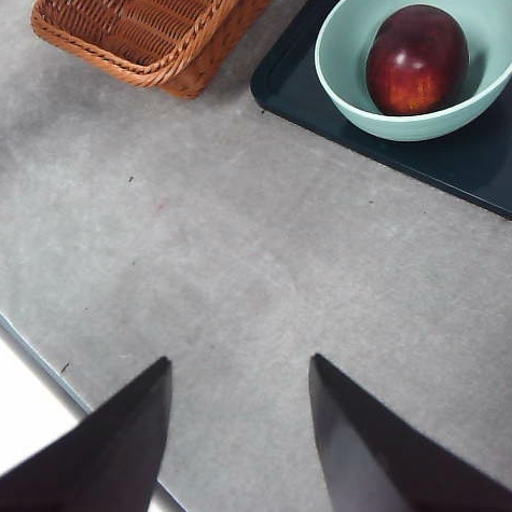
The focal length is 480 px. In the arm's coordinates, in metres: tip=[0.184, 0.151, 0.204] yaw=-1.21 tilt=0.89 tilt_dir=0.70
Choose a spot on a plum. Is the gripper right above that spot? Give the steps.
Plum: pixel (415, 58)
Where the gripper would land: (360, 440)
Gap right in the picture: about 0.063 m
Gap up in the picture: about 0.201 m
Picture right, in the arm's axes = (cos(yaw), sin(yaw)) = (cos(-1.21), sin(-1.21)) = (0.353, -0.936)
Picture up, in the arm's axes = (-sin(yaw), cos(yaw)) = (0.936, 0.353)
Move = gap right * picture right + gap up * picture up = 0.063 * (0.353, -0.936) + 0.201 * (0.936, 0.353) = (0.210, 0.012) m
New position = tip + move = (0.184, 0.151) + (0.210, 0.012) = (0.394, 0.163) m
Length of the move = sqrt(0.210^2 + 0.012^2) = 0.210 m
Lined up (within 0.02 m)? 0.210 >= 0.02, so no
